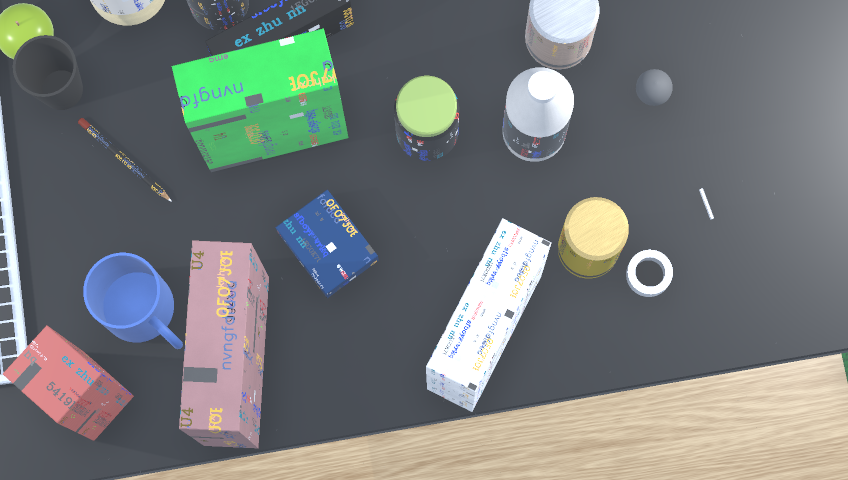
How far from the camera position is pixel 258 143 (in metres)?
2.094

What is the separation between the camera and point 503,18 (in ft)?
7.197

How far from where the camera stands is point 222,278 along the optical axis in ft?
6.344

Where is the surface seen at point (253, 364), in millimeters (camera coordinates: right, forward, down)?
(-173, 2016, 127)

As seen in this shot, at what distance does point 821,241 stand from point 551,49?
36.0 centimetres

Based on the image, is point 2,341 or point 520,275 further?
point 2,341

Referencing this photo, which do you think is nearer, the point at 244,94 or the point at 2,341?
the point at 244,94

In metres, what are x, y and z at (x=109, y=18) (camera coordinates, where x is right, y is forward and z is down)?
(-0.346, 2.181, -0.244)

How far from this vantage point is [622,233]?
2.024 m

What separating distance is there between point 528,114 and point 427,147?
0.435ft

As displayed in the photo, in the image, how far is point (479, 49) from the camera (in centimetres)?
218.7

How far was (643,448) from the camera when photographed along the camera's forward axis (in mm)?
2798

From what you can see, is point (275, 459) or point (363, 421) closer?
point (363, 421)

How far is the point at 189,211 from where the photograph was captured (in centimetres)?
215.7

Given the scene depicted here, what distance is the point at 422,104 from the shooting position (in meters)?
2.054

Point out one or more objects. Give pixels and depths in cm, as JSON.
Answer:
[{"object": "cup", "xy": [48, 71], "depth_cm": 217.4}, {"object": "can", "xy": [561, 31], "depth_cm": 207.6}]

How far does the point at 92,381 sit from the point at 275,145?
353 millimetres

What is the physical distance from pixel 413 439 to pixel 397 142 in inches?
29.30
